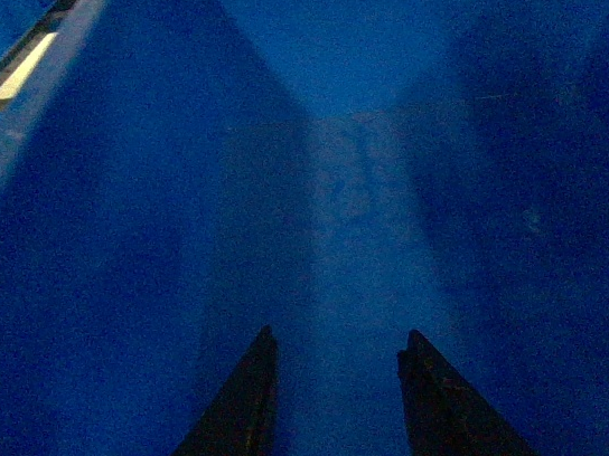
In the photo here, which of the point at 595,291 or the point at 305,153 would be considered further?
the point at 305,153

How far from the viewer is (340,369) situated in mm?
253

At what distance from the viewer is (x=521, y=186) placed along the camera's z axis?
323 millimetres

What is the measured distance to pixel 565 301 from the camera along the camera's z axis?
0.264 metres

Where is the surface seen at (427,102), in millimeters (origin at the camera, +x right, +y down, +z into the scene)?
(106, -109, 391)

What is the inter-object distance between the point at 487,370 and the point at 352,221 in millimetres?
132

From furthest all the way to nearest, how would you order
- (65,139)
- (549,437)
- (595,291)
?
(595,291) → (549,437) → (65,139)

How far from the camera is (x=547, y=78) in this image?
1.228 feet

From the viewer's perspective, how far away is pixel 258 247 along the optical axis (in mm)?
319

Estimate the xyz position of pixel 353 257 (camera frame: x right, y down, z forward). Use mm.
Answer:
(33, 20, 302)

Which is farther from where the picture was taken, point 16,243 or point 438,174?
point 438,174

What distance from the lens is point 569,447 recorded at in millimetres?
217

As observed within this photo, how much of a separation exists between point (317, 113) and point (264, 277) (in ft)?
0.560

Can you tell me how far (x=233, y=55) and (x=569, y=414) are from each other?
12.93 inches

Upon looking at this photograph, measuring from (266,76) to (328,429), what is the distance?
10.89 inches

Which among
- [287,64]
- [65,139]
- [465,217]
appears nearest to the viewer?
[65,139]

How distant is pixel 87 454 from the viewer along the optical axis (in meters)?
0.159

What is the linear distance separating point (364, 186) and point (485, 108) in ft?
0.421

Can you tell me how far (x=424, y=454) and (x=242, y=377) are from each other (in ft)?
0.126

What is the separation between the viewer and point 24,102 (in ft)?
0.560

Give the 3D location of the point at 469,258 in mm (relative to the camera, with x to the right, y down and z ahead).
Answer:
(107, 20, 290)

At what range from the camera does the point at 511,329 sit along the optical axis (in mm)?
257

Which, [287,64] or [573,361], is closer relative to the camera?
[573,361]
